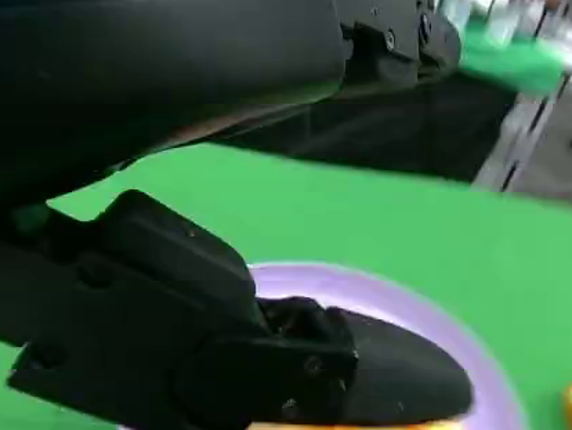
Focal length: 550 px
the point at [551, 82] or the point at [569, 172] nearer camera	The point at [551, 82]
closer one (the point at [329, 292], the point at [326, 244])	The point at [329, 292]
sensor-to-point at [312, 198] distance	47.5 cm
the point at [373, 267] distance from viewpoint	40.0 cm
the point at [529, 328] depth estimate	36.7 cm
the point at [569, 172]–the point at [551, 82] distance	187.7 cm
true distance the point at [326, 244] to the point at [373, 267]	4.1 cm
